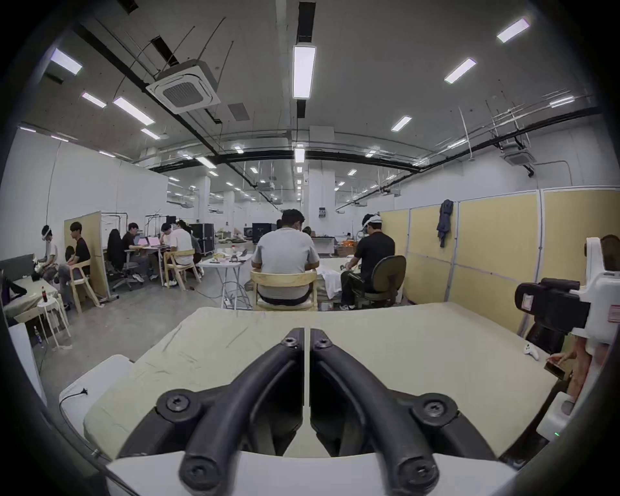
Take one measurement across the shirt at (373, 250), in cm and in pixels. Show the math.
True size ~ 41.4 cm
Edge pixels: (361, 265), (387, 235)
Apparent size = sqrt((387 - 361)**2 + (265 - 235)**2) = 40 px
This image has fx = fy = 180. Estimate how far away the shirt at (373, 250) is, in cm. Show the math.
Depth = focal length * true size / apparent size = 180 * 41.4 / 40 = 186.3 cm
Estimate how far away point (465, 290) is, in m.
1.36
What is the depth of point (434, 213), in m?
1.92
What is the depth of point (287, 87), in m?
3.79
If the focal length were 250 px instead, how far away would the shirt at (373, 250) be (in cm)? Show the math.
Depth = focal length * true size / apparent size = 250 * 41.4 / 40 = 258.8 cm
